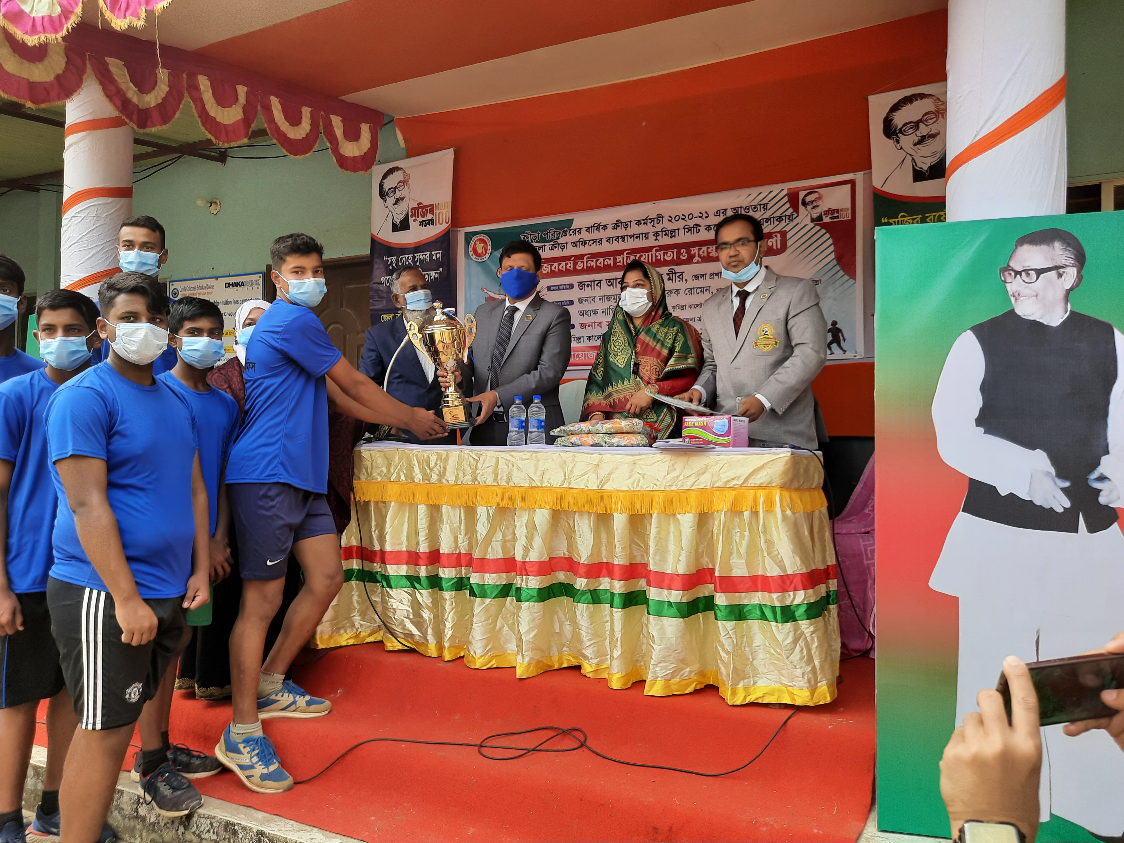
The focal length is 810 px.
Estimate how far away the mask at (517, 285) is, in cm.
327.0
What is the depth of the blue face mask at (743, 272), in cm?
288.0
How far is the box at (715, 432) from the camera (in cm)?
266.0
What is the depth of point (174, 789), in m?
2.370
